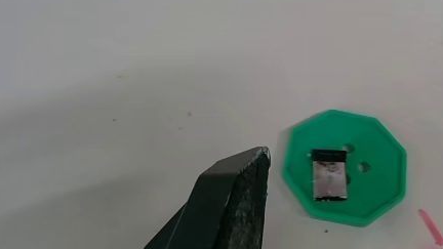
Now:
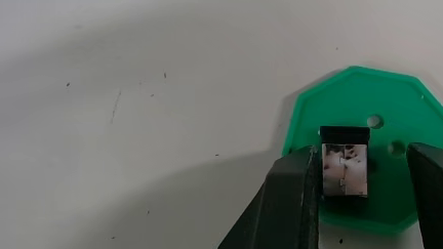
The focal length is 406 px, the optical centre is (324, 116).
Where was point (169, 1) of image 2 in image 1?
[189, 58]
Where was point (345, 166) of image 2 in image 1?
[330, 176]
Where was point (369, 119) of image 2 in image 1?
[344, 146]
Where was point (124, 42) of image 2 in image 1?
[155, 88]
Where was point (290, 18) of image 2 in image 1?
[283, 74]
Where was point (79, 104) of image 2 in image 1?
[121, 133]
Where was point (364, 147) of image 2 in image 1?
[343, 164]
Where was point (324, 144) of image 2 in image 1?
[315, 162]
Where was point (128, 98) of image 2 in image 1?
[160, 130]
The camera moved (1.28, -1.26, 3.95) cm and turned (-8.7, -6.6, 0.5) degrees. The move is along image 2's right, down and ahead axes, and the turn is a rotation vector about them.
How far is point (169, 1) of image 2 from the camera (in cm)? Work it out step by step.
Same point in image 1: (189, 58)
Lens distortion: small
Corrected for the turn = (189, 58) rotated by (8.7, 6.6, -0.5) degrees = (235, -3)
Parallax in x = 235 - 169 = 66 px
Pixels from centre = 235 - 324 = -89 px
Depth = (focal length · move right - pixels from centre · move ahead) / parallax = (406 · 1.28 - (-89) · 3.95) / 66 = (519.68 - (-351.55)) / 66 = 871.23 / 66 = 13.2 cm
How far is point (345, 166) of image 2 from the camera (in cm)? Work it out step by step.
Same point in image 1: (330, 176)
Lens distortion: small
Corrected for the turn = (330, 176) rotated by (8.7, 6.6, -0.5) degrees = (377, 114)
Parallax in y = 114 - 166 = -52 px
Pixels from centre = 114 - 116 = -2 px
Depth = (focal length · move down - pixels from centre · move ahead) / parallax = (406 · (-1.26) - (-2) · 3.95) / (-52) = (-511.56 - (-7.9)) / (-52) = -503.66 / (-52) = 9.7 cm
